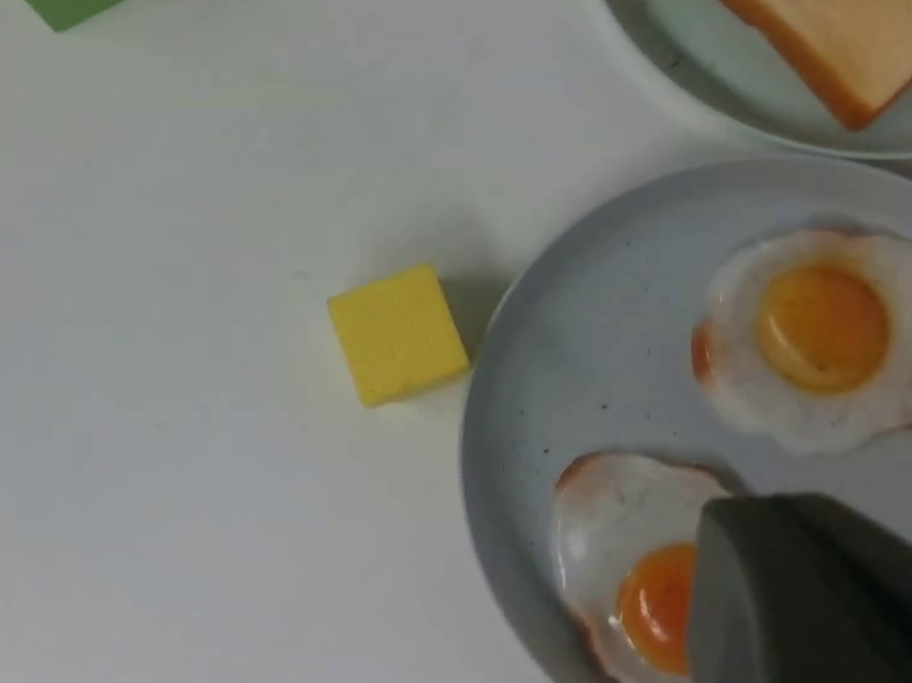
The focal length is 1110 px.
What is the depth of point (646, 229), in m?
0.36
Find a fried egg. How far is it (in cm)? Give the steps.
Position in the image: (849, 335)
Edge pixels: (810, 230), (877, 434)
Apparent span = √((877 - 810)² + (434 - 230)²) = 215 px
Actual span ≈ 6.7 cm
Distance = focal length · actual span / apparent span = 1110 · 6.7 / 215 = 34.6 cm
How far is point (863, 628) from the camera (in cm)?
8.8
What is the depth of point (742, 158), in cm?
35.1
